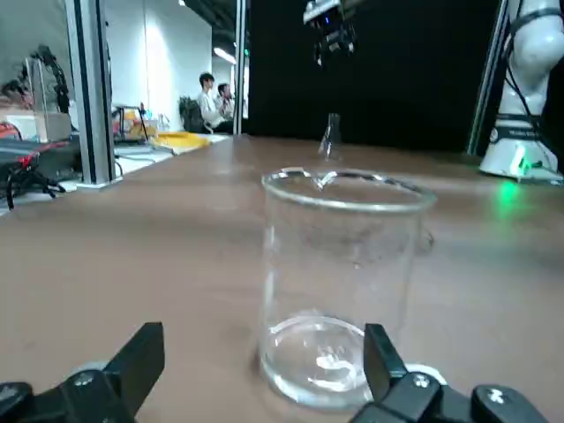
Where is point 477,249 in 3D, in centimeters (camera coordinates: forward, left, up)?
(43.9, -25.3, -4.9)

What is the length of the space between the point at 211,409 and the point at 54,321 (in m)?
0.145

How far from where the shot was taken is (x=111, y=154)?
1.978 ft

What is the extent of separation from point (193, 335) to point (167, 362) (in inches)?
1.17

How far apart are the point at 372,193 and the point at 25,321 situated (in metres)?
0.284

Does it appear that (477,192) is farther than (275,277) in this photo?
Yes

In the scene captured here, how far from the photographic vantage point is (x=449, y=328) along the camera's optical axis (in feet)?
0.884

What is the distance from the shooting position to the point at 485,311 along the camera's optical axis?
29.7 cm

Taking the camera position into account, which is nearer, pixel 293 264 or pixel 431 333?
pixel 293 264

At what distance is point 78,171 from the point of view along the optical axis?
660 millimetres

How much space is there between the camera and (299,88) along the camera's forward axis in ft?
5.505

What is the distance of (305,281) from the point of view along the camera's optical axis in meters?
0.212

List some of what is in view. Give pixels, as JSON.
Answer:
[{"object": "clear straight-sided cup", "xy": [340, 282]}]

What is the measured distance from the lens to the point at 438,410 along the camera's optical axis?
87mm

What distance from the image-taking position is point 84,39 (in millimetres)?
526

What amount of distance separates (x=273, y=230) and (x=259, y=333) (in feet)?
0.280

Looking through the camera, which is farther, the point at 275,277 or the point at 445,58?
the point at 445,58

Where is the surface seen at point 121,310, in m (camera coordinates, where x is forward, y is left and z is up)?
(0.265, 0.125, -0.077)
